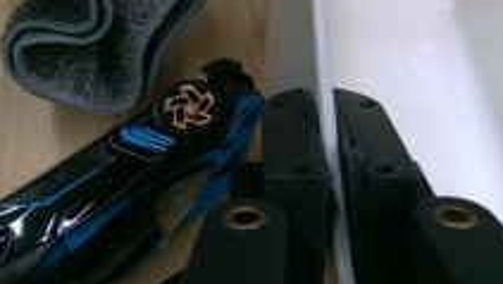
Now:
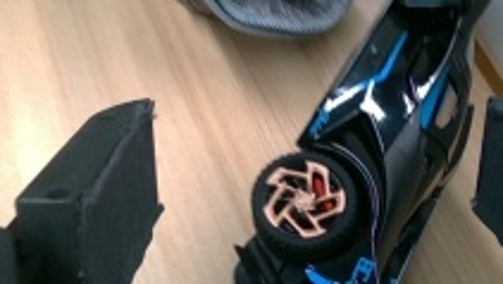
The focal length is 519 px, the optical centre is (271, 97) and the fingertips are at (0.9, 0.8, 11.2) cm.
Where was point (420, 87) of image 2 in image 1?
[67, 221]
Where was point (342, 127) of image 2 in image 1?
out of view
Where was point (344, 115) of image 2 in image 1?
out of view
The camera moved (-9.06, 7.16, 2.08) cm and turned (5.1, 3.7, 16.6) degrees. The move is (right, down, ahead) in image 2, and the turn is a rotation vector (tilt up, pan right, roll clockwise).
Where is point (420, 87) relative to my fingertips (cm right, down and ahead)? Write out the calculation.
In image 1: (67, 221)
Lens distortion: small
Without the rotation = (67, 221) rotated by (-5.1, -3.7, -16.6) degrees = (75, 336)
Parallax in x = 75 - 420 = -345 px
Pixels from centre = 75 - 271 = -196 px
Depth = (focal length · move right - pixels from centre · move ahead) / parallax = (519 · (-9.06) - (-196) · 2.08) / (-345) = (-4702.14 - (-407.68)) / (-345) = -4294.46 / (-345) = 12.4 cm
Right of the camera = (x - centre x) · depth / focal length = (420 - 271) · 12.4 / 519 = 3.6 cm
Down from the camera = (y - centre y) · depth / focal length = (87 - 97) · 12.4 / 519 = -0.2 cm
Offset = (right, down, depth) - fingertips = (3.6, -0.2, 12.4) - (0.9, 0.8, 11.2) = (2.7, -1.0, 1.2) cm
Between the fingers? maybe
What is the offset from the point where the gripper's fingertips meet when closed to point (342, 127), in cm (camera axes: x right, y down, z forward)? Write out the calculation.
In image 1: out of view, so can't triangulate
Depth ≈ 12.1 cm
Right of the camera = (x - centre x) · depth / focal length = (342 - 271) · 12.1 / 519 = 1.7 cm
Down from the camera = (y - centre y) · depth / focal length = (127 - 97) · 12.1 / 519 = 0.7 cm
Offset = (right, down, depth) - fingertips = (1.7, 0.7, 12.1) - (0.9, 0.8, 11.2) = (0.8, -0.1, 0.9) cm
Between the fingers? maybe
